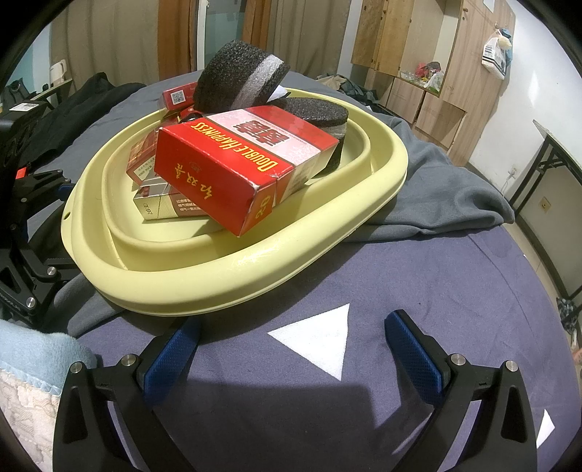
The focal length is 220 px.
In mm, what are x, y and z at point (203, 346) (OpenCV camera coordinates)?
(-37, 41, 83)

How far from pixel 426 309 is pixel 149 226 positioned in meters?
0.16

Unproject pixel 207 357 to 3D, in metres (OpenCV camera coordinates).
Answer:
(-0.035, 0.045, 0.080)

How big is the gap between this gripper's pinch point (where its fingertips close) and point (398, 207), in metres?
0.09

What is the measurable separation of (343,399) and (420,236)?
0.347ft

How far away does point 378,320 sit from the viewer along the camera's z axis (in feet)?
0.30

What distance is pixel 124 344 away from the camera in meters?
0.07

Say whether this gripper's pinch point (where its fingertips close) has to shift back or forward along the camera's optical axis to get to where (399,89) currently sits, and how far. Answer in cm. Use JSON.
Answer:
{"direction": "forward", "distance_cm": 108.6}

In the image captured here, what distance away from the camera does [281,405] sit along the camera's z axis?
0.226ft

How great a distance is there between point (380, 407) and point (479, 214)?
0.16 metres

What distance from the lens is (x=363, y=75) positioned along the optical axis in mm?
1426

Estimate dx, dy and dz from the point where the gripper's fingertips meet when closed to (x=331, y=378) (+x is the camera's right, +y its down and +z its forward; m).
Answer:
(0.014, 0.014, -0.052)

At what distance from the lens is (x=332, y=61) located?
132.5 centimetres

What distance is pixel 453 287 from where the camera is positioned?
101mm

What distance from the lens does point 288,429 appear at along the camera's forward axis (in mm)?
62

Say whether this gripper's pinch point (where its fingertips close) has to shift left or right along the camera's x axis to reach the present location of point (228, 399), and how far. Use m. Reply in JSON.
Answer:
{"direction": "left", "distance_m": 0.026}

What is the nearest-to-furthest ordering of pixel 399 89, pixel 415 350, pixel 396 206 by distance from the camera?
pixel 415 350 < pixel 396 206 < pixel 399 89

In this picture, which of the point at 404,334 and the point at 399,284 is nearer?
the point at 404,334

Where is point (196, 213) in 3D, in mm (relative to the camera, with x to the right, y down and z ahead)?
(-53, -20, 115)

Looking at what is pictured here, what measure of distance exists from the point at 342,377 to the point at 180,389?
0.213 feet

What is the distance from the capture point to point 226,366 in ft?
0.26

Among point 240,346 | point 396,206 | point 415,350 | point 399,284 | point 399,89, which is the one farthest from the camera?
point 399,89

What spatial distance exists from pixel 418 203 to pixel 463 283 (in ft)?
0.20

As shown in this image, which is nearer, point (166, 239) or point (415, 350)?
point (415, 350)

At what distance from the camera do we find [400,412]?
62 mm

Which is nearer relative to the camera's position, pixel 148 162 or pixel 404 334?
pixel 404 334
